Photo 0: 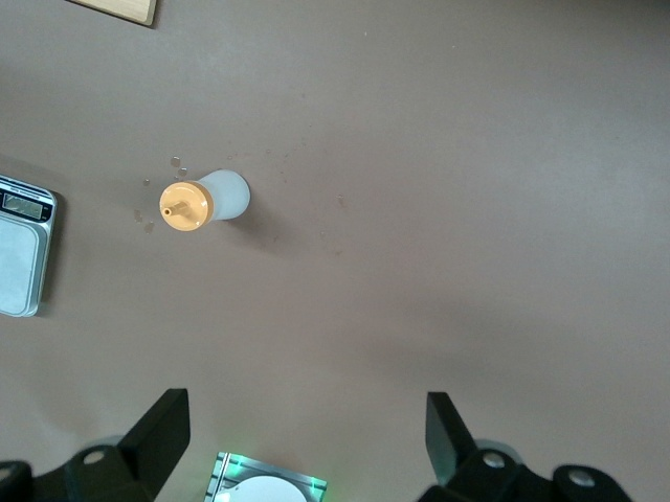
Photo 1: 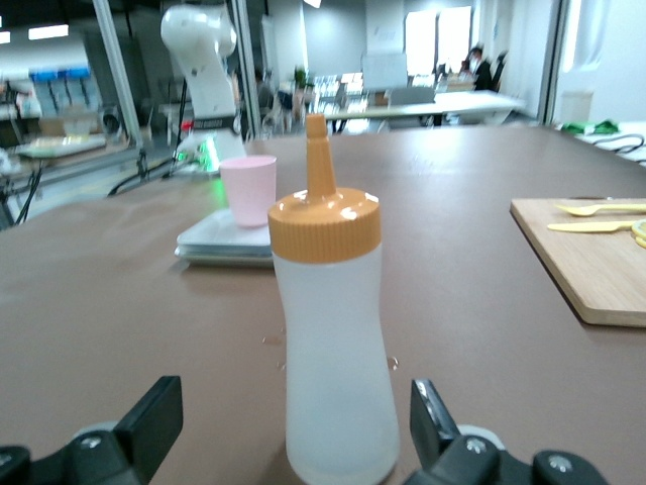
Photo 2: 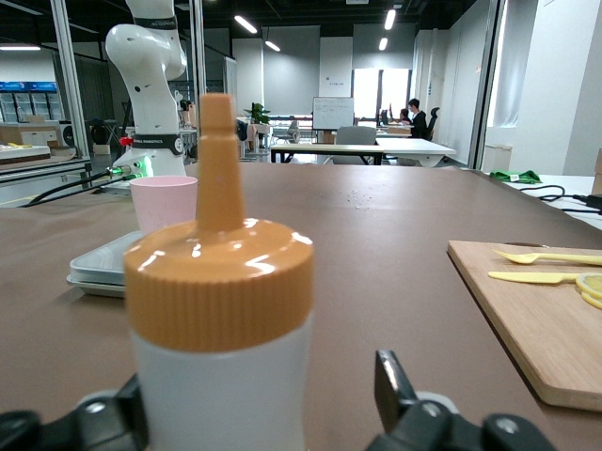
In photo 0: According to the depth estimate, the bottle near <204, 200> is 43.3 cm from the camera.
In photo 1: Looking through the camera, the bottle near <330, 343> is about 18.2 cm away.
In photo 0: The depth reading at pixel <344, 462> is 68.6 cm.
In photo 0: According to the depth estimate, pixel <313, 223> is 59.8 cm from the camera.
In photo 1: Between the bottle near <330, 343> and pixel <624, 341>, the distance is 28.3 cm.
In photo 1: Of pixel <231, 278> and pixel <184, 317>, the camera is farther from pixel <231, 278>.
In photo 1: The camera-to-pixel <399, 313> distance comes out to 38.1 cm.
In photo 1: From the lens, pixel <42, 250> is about 60.8 cm away.
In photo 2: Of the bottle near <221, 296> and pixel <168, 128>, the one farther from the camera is pixel <168, 128>.
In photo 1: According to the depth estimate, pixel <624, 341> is 32.0 cm from the camera.
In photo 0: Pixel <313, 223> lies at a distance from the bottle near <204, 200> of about 19.7 cm.
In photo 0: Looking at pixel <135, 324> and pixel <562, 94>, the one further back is pixel <135, 324>.
